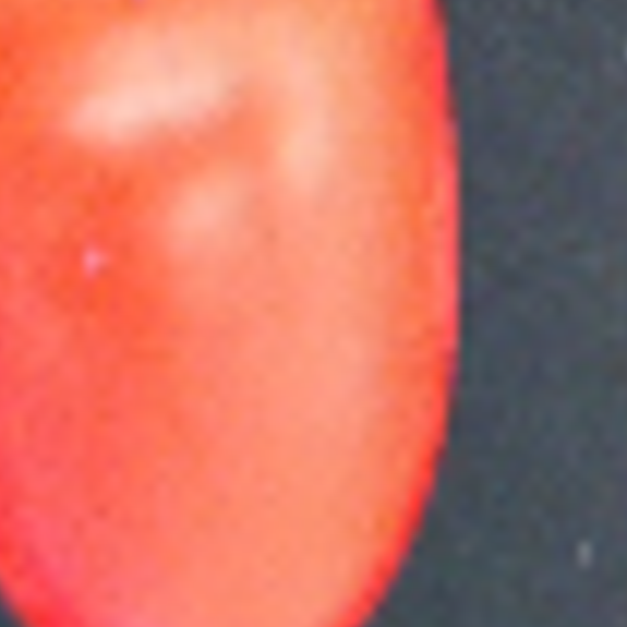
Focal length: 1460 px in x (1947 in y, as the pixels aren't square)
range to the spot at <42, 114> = 4.1 in
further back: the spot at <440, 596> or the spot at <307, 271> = the spot at <440, 596>
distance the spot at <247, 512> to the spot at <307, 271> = 0.6 in
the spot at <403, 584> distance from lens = 6.9 in
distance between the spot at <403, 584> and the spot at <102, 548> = 2.7 in
